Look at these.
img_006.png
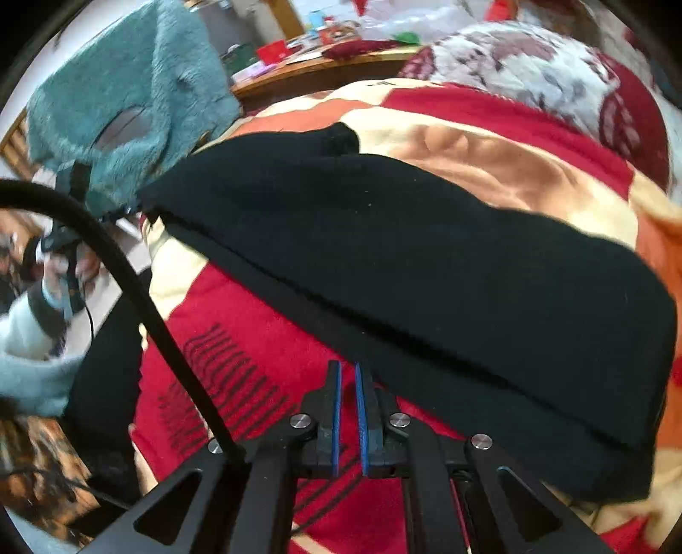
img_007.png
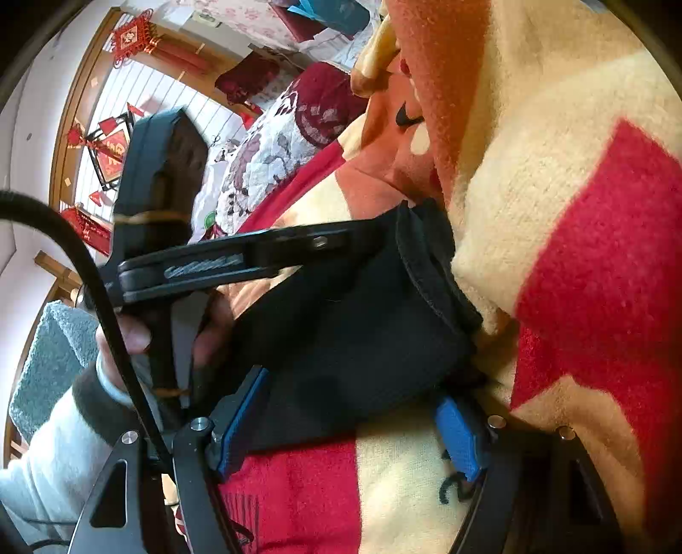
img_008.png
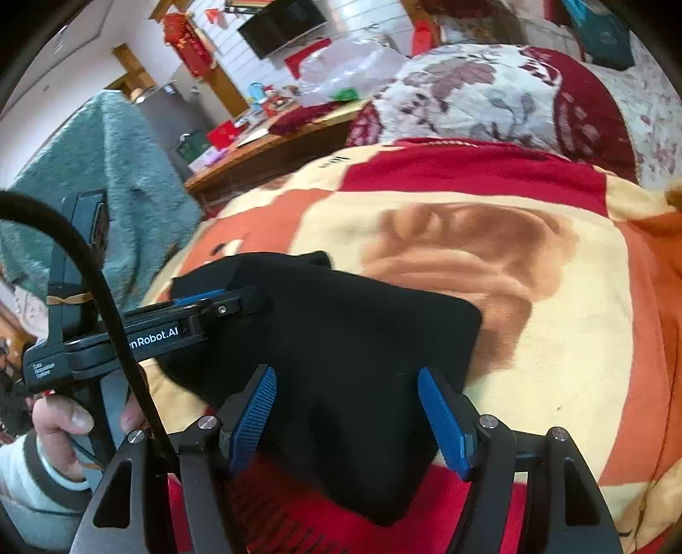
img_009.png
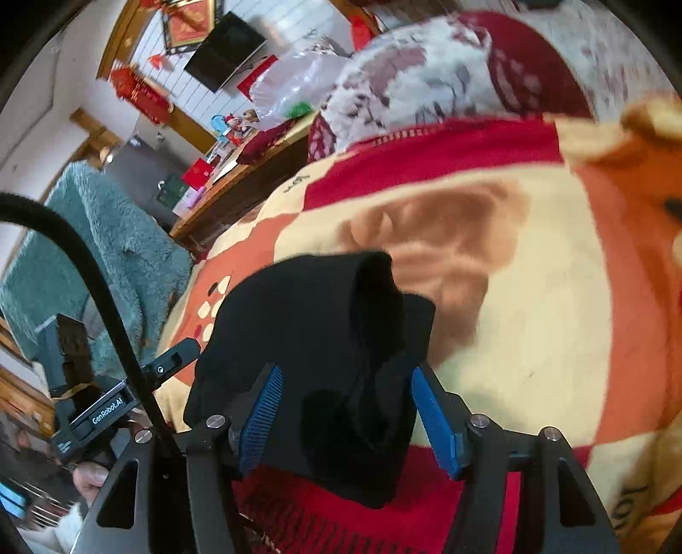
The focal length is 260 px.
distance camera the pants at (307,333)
13.7 centimeters
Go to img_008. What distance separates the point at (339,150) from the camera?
69.7 centimeters
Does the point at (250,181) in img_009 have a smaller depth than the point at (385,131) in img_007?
No
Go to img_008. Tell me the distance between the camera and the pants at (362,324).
14.3 centimeters
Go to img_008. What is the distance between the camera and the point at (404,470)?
10.4 centimeters
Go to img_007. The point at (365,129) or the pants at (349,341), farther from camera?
The point at (365,129)
